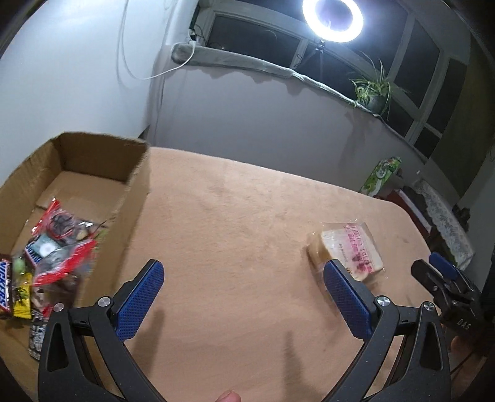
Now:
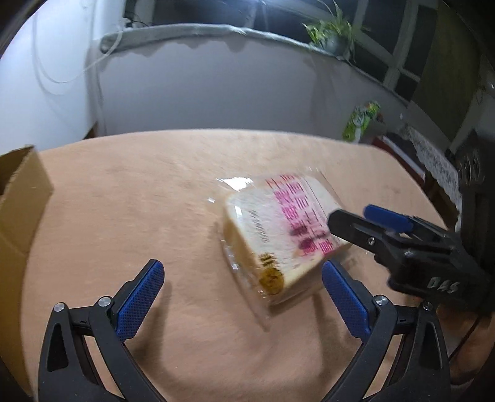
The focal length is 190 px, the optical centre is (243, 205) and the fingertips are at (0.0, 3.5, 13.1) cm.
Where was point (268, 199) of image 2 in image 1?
[345, 238]
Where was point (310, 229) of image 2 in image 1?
[363, 258]
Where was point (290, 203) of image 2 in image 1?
[354, 241]
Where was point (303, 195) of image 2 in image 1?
[359, 238]
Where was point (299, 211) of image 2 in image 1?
[358, 247]
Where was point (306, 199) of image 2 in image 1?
[361, 240]
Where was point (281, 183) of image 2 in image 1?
[349, 229]
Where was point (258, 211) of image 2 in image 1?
[342, 244]
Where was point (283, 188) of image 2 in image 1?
[351, 232]
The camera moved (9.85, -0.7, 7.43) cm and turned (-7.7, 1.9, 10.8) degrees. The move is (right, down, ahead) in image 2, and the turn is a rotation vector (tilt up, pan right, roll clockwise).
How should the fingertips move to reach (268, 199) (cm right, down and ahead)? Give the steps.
Match in image 1: (345, 238)
Lens distortion: too large to triangulate
Depth by eye ≈ 12.9 cm
Right of the camera = (x - centre x) * depth / focal length = (268 - 243) * 12.9 / 190 = 1.7 cm
Down from the camera = (y - centre y) * depth / focal length = (199 - 205) * 12.9 / 190 = -0.4 cm
From the fingertips = (right, down, depth) - fingertips = (1.7, -0.4, 12.9) - (0.0, 3.5, 13.1) = (1.7, -3.9, -0.2) cm
Between the fingers? no
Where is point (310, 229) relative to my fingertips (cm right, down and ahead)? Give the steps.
Match in image 1: (363, 258)
Lens distortion: too large to triangulate
Depth by eye ≈ 12.7 cm
Right of the camera ≈ 4.7 cm
Down from the camera ≈ 1.7 cm
From the fingertips = (right, down, depth) - fingertips = (4.7, 1.7, 12.7) - (0.0, 3.5, 13.1) = (4.7, -1.8, -0.4) cm
Between the fingers? no
